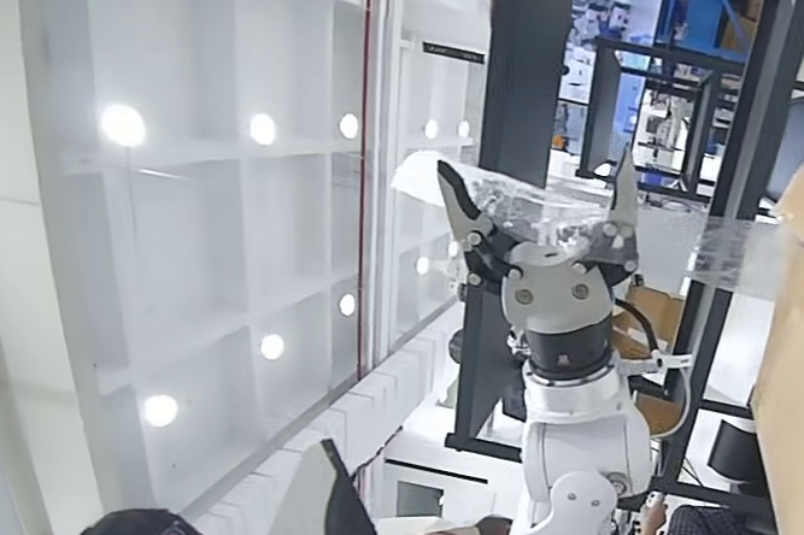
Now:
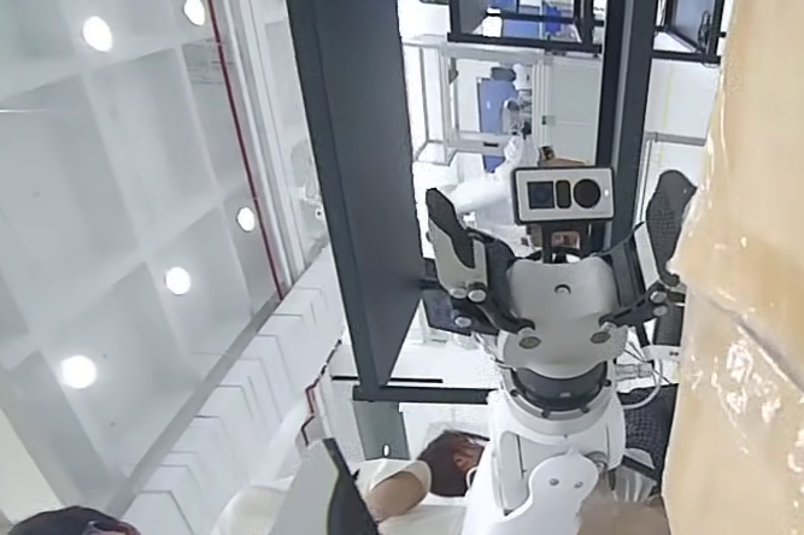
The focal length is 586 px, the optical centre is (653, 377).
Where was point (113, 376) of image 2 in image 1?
[189, 421]
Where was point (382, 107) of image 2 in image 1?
hidden
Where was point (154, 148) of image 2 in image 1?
[285, 230]
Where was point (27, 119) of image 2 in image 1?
[186, 186]
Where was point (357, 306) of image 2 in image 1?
[471, 358]
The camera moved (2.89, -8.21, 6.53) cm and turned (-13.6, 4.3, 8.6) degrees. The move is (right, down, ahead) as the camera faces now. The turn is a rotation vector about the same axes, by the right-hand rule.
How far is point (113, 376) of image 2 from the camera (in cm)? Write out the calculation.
Same point in image 1: (189, 421)
Lens distortion: too large to triangulate
Estimated depth ≈ 355.6 cm
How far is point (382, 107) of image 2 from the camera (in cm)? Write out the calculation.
Same point in image 1: hidden, so can't triangulate
Estimated depth ≈ 71.9 cm
